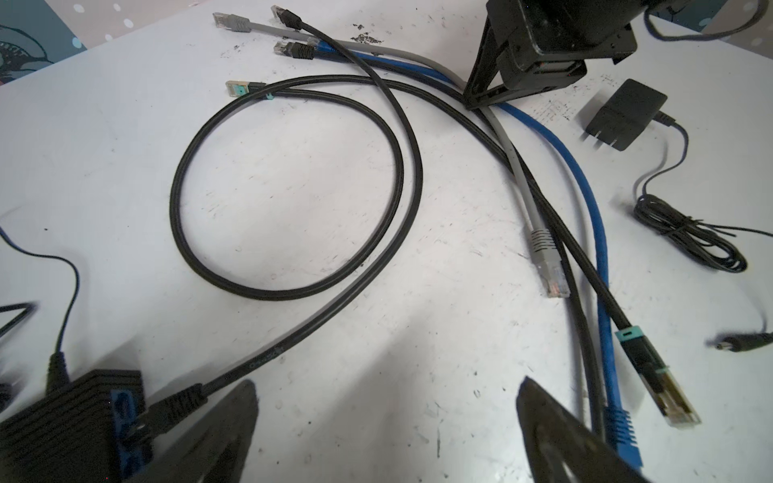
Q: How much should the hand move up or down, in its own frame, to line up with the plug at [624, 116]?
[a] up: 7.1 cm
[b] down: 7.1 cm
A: a
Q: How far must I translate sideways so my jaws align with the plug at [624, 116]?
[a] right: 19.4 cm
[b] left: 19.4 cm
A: a
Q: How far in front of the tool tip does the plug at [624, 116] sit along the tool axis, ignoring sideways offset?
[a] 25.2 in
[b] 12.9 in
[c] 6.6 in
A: c
